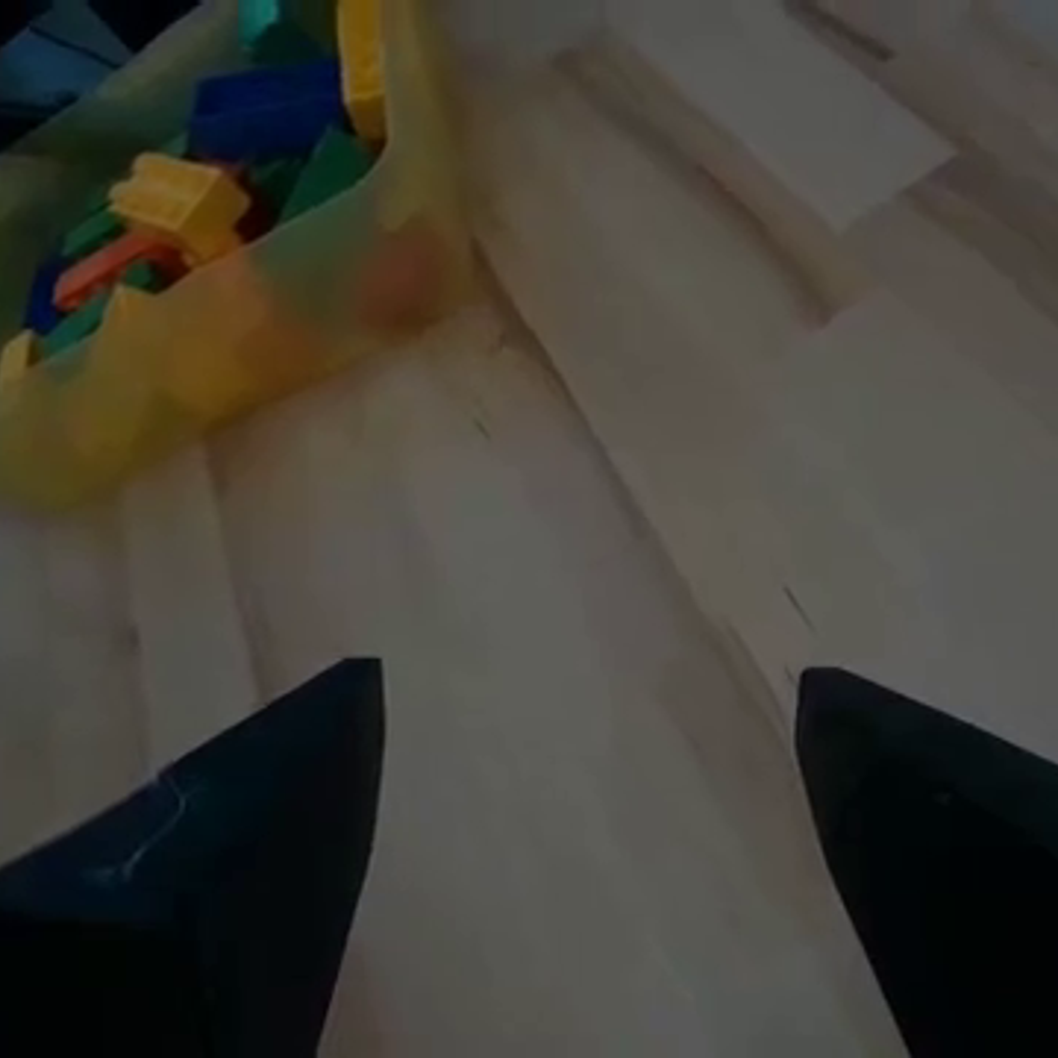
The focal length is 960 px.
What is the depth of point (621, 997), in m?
0.216
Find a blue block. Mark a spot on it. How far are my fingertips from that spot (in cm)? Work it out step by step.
Where the fingertips would meet: at (605, 697), depth ≈ 10.9 cm
Blue block: at (263, 116), depth ≈ 38.9 cm
Ahead = object depth − fingertip depth = 38.9 − 10.9 = 28.0 cm
Right of the fingertips ≈ -11.2 cm
Down from the fingertips ≈ -19.0 cm
Distance = √(ahead² + right² + down²) = √(28.0² + (-11.2)² + (-19.0)²) = 35.6 cm
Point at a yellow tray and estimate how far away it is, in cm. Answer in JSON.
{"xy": [204, 348], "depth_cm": 35.5}
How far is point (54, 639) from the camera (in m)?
0.381
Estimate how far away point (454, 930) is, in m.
0.243
